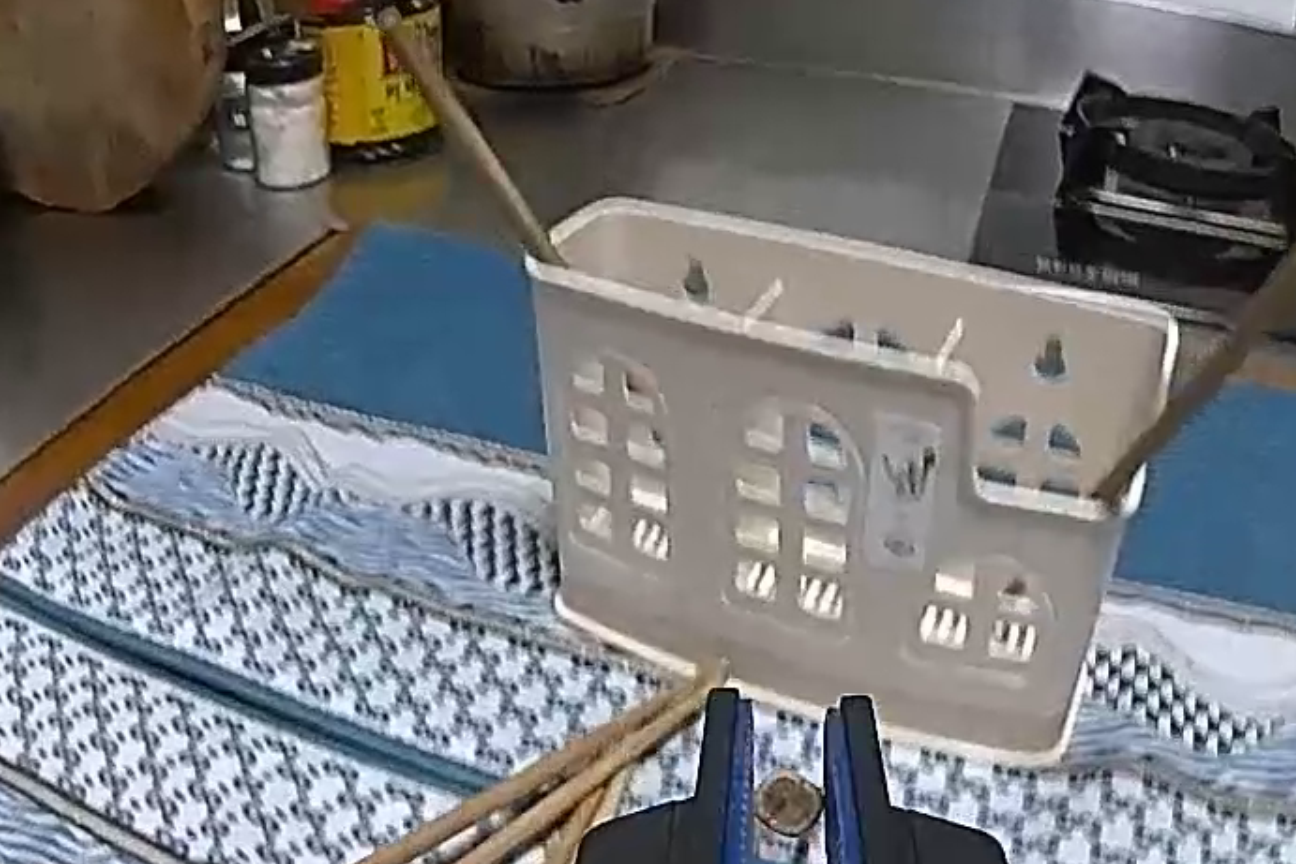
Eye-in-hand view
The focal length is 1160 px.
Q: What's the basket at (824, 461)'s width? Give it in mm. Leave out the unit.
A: 183
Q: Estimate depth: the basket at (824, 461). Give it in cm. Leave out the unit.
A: 33.1
